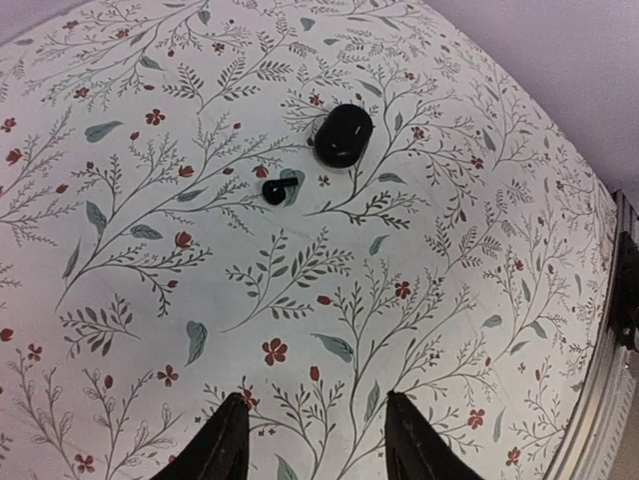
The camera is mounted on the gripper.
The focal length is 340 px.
[INFO] the black pebble-shaped closed case at (x=341, y=135) distance to camera (mm): 257
[INFO] farther target (the point at (x=206, y=346), the point at (x=67, y=71)): point at (x=67, y=71)
[INFO] depth reading for the point at (x=455, y=137) (mm): 335
